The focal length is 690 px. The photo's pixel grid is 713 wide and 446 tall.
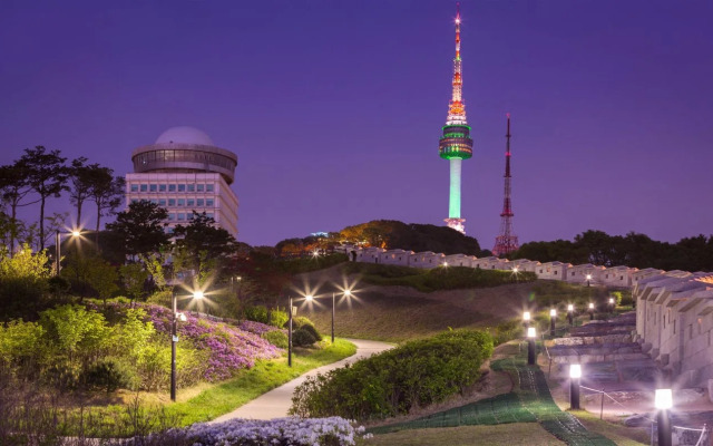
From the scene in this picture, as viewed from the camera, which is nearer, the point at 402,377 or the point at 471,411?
the point at 471,411

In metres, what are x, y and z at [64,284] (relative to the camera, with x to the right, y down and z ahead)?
(-12.84, 2.71, 30.38)

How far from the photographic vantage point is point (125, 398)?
19.5 metres

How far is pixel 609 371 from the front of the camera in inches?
789

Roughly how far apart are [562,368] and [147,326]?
13.0 meters

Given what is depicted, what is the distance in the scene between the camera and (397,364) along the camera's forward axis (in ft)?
62.3

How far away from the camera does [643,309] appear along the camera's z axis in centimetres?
2630

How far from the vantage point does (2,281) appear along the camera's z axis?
90.4 ft

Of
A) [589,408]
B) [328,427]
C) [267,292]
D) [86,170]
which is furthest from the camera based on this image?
[86,170]

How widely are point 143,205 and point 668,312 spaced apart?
4968cm

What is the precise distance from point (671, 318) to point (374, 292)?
157 feet

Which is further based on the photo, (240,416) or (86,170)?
(86,170)

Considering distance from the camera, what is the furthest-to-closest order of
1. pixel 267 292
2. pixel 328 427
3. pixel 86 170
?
pixel 86 170 > pixel 267 292 > pixel 328 427

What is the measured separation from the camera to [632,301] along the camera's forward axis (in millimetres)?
54531

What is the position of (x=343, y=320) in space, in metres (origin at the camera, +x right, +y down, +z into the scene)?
(-1.06, 8.10, 57.47)

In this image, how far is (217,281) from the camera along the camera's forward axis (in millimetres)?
50188

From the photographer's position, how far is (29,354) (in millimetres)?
20250

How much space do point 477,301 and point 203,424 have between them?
168 ft

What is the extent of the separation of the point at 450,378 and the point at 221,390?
27.4 feet

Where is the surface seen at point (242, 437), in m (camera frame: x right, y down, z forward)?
(-1.72, 3.23, 10.44)

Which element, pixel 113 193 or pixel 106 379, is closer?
pixel 106 379

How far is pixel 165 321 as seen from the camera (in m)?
28.1

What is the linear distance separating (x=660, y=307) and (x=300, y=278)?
60247 mm
